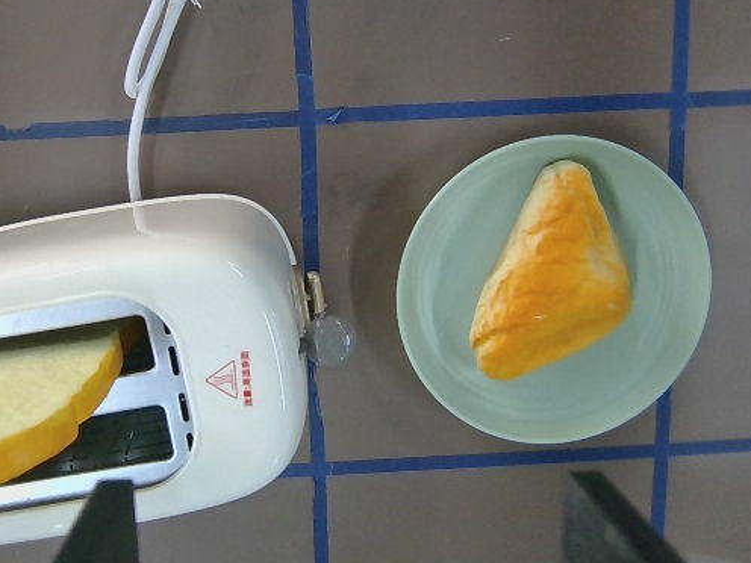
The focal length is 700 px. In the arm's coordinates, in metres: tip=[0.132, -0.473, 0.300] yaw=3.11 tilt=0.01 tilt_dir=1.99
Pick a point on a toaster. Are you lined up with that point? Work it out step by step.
Toaster: at (193, 274)
Where the gripper would land: (317, 322)
Error right in the picture ≈ -0.053 m
Error up in the picture ≈ 0.028 m
Picture right, in the arm's axes = (cos(yaw), sin(yaw)) = (cos(3.11), sin(3.11)) = (-1.000, 0.032)
Picture up, in the arm's axes = (-sin(yaw), cos(yaw)) = (-0.032, -1.000)
Move = error right × picture right + error up × picture up = -0.053 × (-1.000, 0.032) + 0.028 × (-0.032, -1.000) = (0.052, -0.030) m
Goal = tip + move = (0.132, -0.473) + (0.052, -0.030) = (0.184, -0.503) m
Distance to move = √(0.052² + (-0.030)²) = 0.060 m
Lined up (within 0.02 m)? 0.060 ≥ 0.02, so no
